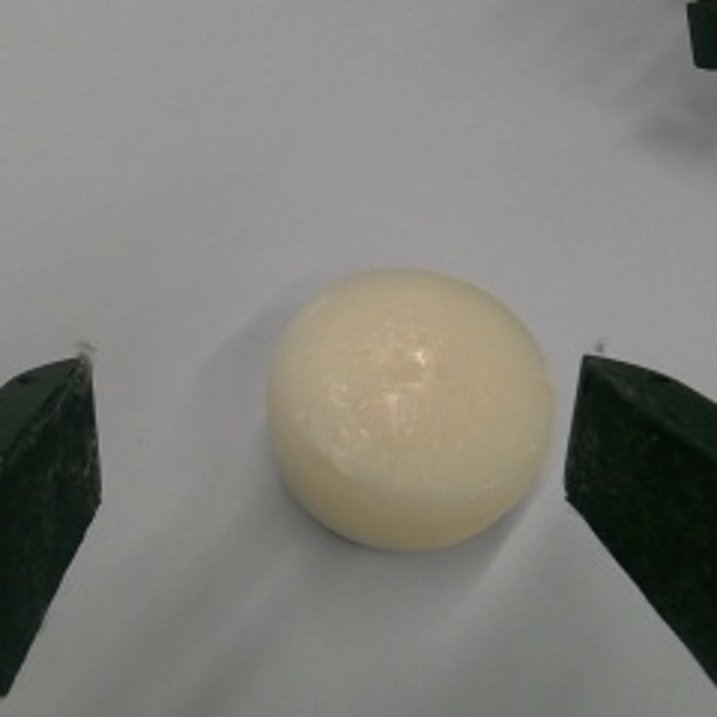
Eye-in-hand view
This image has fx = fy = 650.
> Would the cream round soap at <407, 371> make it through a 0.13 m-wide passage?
yes
